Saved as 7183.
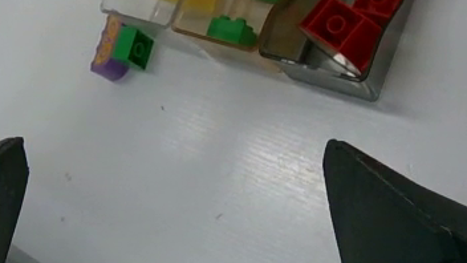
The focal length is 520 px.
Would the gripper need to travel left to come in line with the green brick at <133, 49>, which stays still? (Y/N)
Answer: Y
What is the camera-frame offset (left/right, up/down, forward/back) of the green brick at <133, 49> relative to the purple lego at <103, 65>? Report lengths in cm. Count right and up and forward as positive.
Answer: (2.8, 1.4, -0.6)
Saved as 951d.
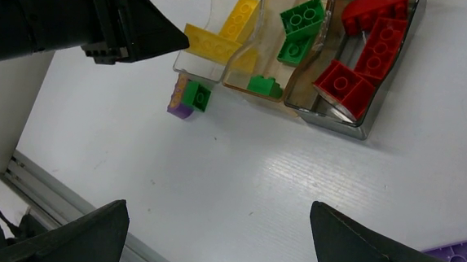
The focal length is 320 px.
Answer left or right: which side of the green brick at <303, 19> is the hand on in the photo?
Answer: left
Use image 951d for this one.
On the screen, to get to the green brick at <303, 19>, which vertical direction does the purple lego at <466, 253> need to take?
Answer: up
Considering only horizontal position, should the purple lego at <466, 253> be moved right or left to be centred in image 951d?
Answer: left
